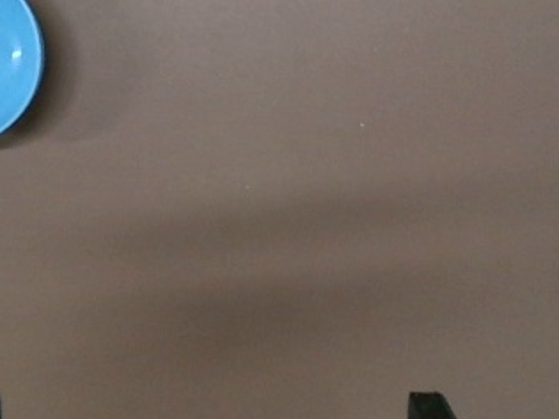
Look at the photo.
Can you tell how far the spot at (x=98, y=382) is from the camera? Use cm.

I'd say 57.7 cm.

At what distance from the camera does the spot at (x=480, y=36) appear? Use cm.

Approximately 52.1 cm.

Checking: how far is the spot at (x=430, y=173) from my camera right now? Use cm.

About 54.3 cm from the camera.

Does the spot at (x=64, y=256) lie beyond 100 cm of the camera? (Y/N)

N

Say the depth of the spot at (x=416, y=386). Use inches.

22.8 in, roughly.

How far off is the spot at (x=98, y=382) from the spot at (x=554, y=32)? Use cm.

Estimated: 45.7 cm.

